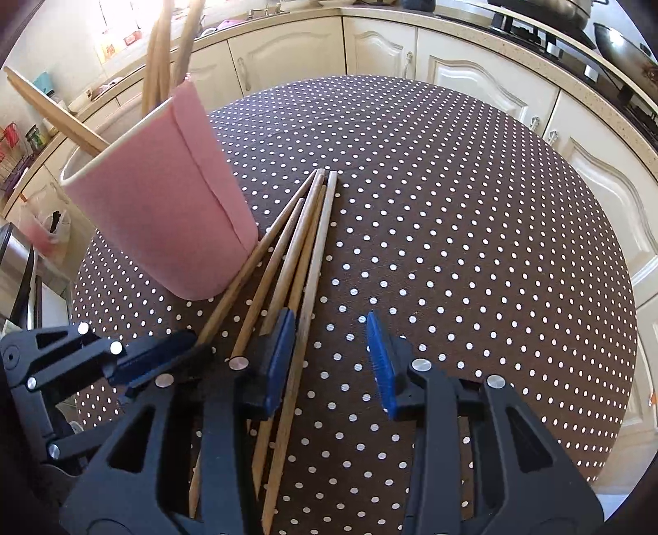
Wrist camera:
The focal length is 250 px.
Determine whether point (290, 330) is positioned farther from the camera than point (256, 154). Answer: No
what depth is point (471, 150) at Answer: 21.5 centimeters
How far is point (370, 138) from me, looking through this camera? Answer: 23.1 centimeters
Is point (313, 270) nearer the camera than point (219, 393), or is it the reverse? Answer: Point (219, 393)
